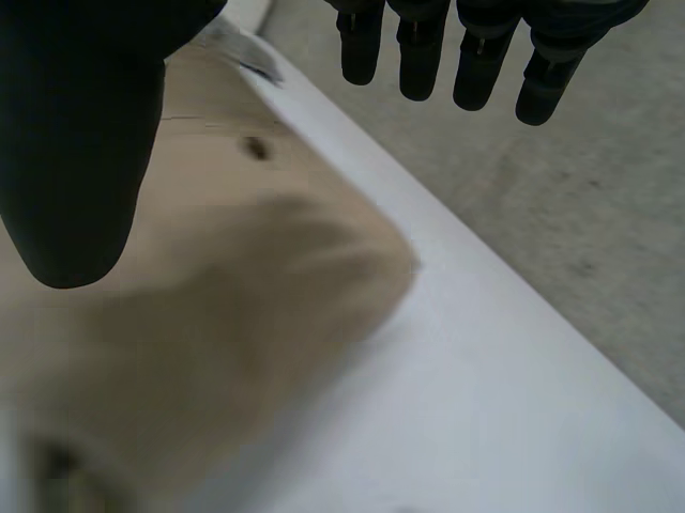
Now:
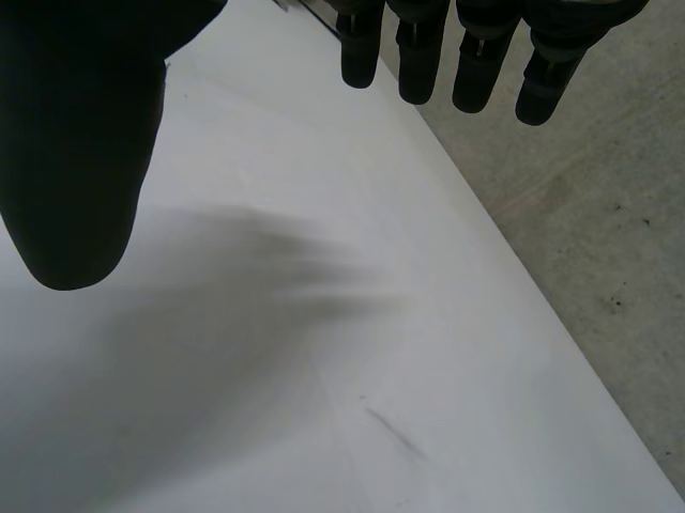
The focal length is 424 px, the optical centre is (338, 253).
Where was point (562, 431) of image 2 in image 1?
[573, 422]
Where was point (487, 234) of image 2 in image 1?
[451, 231]
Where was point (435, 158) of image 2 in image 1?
[382, 168]
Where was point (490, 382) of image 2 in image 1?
[498, 404]
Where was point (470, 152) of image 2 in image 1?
[413, 150]
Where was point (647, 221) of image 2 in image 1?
[595, 183]
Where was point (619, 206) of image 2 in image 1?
[565, 174]
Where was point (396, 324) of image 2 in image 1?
[397, 388]
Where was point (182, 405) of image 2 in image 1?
out of view
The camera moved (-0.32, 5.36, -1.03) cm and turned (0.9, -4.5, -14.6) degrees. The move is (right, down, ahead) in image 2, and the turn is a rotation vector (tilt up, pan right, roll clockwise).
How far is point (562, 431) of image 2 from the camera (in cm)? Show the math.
In image 1: (573, 422)
Lens distortion: small
With the camera's turn undone = (573, 422) rotated by (-0.9, 4.5, 14.6) degrees = (565, 499)
Parallax in y = 499 − 431 = 68 px
Pixels from centre = 499 − 253 = 246 px
Depth = (focal length × move down − pixels from centre × move ahead) ÷ parallax = (424 × 5.36 − 246 × (-1.03)) ÷ 68 = (2272.64 − (-253.38)) ÷ 68 = 2526.02 ÷ 68 = 37.1 cm
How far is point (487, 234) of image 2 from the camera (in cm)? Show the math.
In image 1: (451, 231)
Lens distortion: small
With the camera's turn undone = (451, 231) rotated by (-0.9, 4.5, 14.6) degrees = (488, 271)
Parallax in y = 271 − 234 = 37 px
Pixels from centre = 271 − 253 = 18 px
Depth = (focal length × move down − pixels from centre × move ahead) ÷ parallax = (424 × 5.36 − 18 × (-1.03)) ÷ 37 = (2272.64 − (-18.54)) ÷ 37 = 2291.18 ÷ 37 = 61.9 cm
